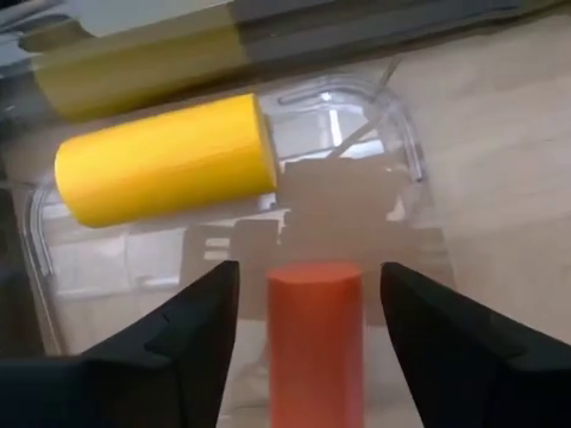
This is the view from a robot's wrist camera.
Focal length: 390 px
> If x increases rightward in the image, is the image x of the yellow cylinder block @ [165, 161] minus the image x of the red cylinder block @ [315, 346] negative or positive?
negative
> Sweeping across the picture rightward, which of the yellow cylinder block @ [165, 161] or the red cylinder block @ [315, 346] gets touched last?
the red cylinder block
